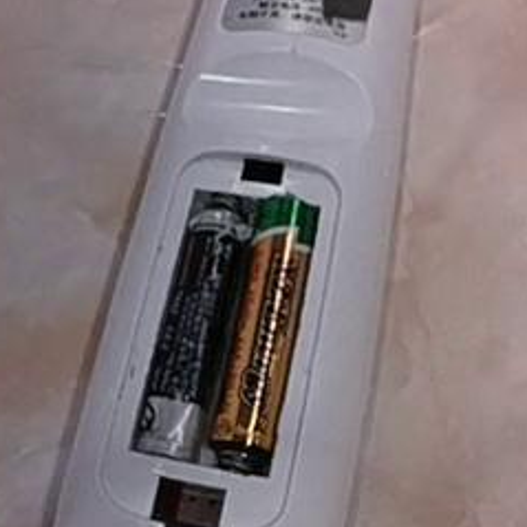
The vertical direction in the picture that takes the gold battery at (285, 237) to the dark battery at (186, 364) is down.
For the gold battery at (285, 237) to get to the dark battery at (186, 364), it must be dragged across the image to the left.
